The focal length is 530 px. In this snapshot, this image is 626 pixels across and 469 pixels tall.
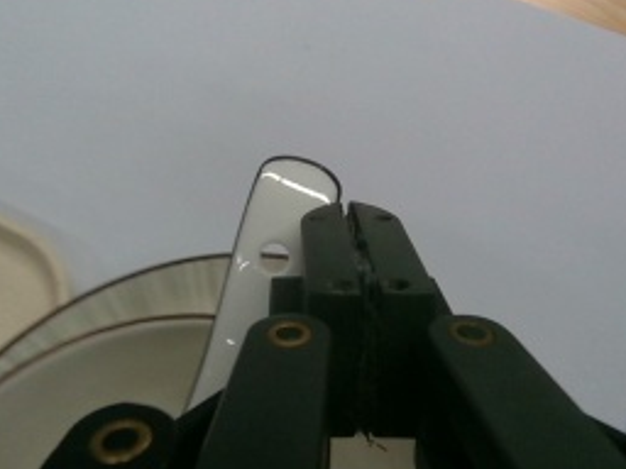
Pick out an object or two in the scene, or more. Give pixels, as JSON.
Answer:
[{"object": "white ceramic spoon", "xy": [262, 260]}]

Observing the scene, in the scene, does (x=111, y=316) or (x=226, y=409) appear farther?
(x=111, y=316)

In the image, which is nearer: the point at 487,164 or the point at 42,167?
the point at 42,167

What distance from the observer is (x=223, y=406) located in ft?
0.195

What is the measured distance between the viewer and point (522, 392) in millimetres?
62

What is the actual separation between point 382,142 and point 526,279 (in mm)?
81

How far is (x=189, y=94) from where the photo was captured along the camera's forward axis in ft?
0.760

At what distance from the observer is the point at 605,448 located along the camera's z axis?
0.175 feet

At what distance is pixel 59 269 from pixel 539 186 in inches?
7.50

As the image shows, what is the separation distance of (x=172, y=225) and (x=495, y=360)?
0.509ft

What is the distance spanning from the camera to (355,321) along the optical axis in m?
0.082

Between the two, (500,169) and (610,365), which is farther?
(500,169)

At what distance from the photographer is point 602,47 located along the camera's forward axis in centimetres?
27.1

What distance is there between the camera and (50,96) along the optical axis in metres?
0.224

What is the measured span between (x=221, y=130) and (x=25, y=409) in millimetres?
152

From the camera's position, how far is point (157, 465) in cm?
5.3

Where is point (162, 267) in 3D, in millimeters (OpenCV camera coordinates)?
(-45, 10, 159)

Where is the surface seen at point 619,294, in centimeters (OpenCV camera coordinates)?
(11.8, 2.3, 20.8)
